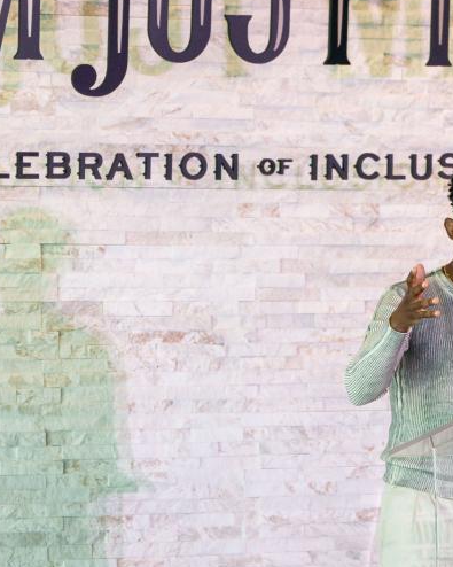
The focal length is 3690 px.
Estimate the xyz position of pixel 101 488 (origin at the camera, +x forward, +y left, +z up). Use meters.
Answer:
(12.55, 0.43, -0.70)

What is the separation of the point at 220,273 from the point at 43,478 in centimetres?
96

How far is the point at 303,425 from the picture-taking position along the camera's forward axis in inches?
506

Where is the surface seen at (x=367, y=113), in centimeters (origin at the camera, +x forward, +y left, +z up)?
(1303, -50, 60)

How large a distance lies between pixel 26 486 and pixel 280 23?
1875 mm

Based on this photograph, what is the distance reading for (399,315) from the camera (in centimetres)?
950

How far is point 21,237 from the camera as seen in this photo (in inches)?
493

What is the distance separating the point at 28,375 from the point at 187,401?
0.59 metres

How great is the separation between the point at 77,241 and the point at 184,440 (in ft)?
2.56

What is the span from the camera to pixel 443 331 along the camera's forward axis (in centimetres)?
1038

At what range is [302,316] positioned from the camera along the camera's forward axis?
1287cm

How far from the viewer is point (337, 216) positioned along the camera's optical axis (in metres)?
12.9

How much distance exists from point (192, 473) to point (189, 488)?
0.05 m

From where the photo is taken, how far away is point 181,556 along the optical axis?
12.6m

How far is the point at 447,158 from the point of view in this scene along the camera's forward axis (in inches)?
517

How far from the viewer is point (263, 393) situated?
42.1 feet

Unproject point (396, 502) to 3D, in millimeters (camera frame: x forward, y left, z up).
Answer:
(10339, -477, -613)

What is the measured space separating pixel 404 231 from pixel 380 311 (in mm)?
2885
